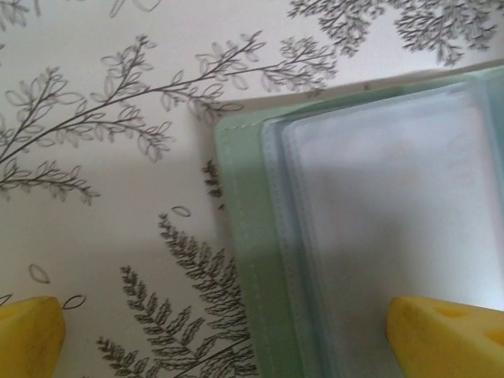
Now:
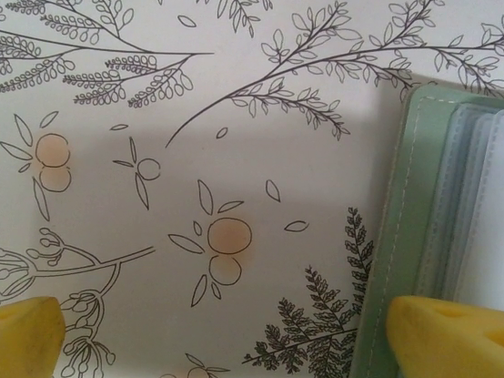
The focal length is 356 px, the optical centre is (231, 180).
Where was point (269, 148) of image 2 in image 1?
[22, 234]
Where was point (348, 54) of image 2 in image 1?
[75, 118]
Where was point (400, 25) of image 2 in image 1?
[118, 76]
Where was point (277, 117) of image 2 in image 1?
[21, 201]
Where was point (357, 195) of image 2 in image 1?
[126, 254]
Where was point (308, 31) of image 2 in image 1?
[27, 105]
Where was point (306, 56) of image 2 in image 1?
[32, 132]
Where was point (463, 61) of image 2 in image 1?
[190, 95]
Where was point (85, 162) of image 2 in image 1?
out of view
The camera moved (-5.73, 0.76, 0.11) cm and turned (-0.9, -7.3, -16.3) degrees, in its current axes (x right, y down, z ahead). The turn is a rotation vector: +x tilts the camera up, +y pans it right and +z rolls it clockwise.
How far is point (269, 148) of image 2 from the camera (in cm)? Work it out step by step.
Same point in image 1: (22, 234)
Lens distortion: small
Without the rotation = (22, 234) rotated by (0.9, 7.3, 16.3) degrees = (73, 174)
Disparity in x = 73 - 269 = -196 px
Pixels from centre = 73 - 231 = -158 px
Depth = (focal length × move right - pixels from centre × move ahead) / disparity = (356 × (-5.73) - (-158) × 0.11) / (-196) = (-2039.88 - (-17.38)) / (-196) = -2022.5 / (-196) = 10.3 cm
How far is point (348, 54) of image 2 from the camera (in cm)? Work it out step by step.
Same point in image 1: (75, 118)
Lens distortion: small
Without the rotation = (75, 118) rotated by (0.9, 7.3, 16.3) degrees = (149, 82)
Disparity in x = 149 - 348 = -199 px
Pixels from centre = 149 - 231 = -82 px
Depth = (focal length × move right - pixels from centre × move ahead) / disparity = (356 × (-5.73) - (-82) × 0.11) / (-199) = (-2039.88 - (-9.02)) / (-199) = -2030.86 / (-199) = 10.2 cm
